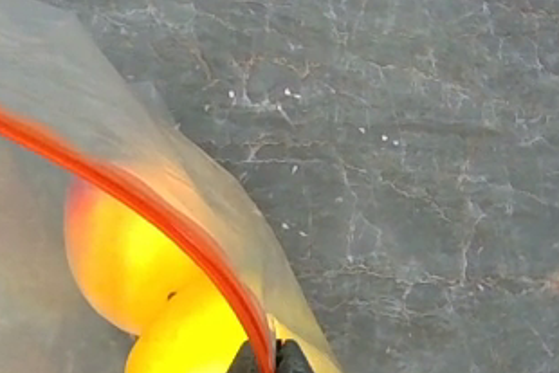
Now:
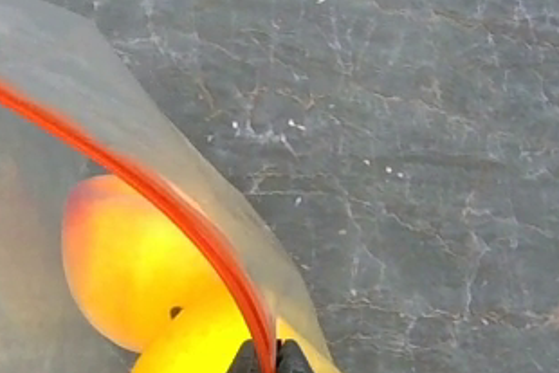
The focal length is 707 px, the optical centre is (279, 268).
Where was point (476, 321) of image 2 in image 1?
[472, 287]
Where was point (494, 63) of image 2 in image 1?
[489, 32]
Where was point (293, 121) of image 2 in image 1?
[289, 90]
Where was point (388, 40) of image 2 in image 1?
[383, 9]
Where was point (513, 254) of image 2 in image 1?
[508, 221]
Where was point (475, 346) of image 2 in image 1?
[471, 312]
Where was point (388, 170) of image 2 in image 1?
[384, 138]
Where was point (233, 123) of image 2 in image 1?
[230, 92]
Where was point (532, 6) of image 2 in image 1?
out of view
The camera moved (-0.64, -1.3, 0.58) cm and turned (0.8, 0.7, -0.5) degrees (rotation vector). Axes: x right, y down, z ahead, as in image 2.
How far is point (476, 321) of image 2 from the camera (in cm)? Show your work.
Match in image 1: (472, 287)
Lens distortion: small
Corrected for the turn = (472, 287) rotated by (-0.8, -0.7, 0.5) degrees = (463, 298)
Shift in y = 298 − 321 = -23 px
Pixels from centre = 298 − 268 = 30 px
Depth = (focal length × move down − pixels from centre × move ahead) ÷ shift = (707 × (-1.3) − 30 × 0.58) ÷ (-23) = (-919.1 − 17.4) ÷ (-23) = -936.5 ÷ (-23) = 40.7 cm
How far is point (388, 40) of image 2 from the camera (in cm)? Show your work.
Match in image 1: (383, 9)
Lens distortion: small
Corrected for the turn = (383, 9) rotated by (-0.8, -0.7, 0.5) degrees = (376, 21)
Shift in y = 21 − 40 = -19 px
Pixels from centre = 21 − 268 = -247 px
Depth = (focal length × move down − pixels from centre × move ahead) ÷ shift = (707 × (-1.3) − (-247) × 0.58) ÷ (-19) = (-919.1 − (-143.26)) ÷ (-19) = -775.84 ÷ (-19) = 40.8 cm
